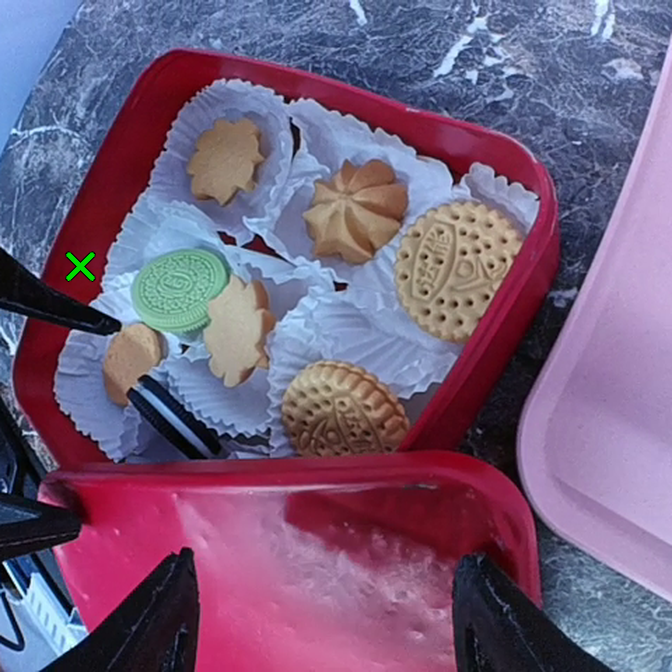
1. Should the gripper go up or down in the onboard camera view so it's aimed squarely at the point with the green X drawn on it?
Up.
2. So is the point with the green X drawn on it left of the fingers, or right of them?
Left.
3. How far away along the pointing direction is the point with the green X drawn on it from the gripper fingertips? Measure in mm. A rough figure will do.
Roughly 144 mm.
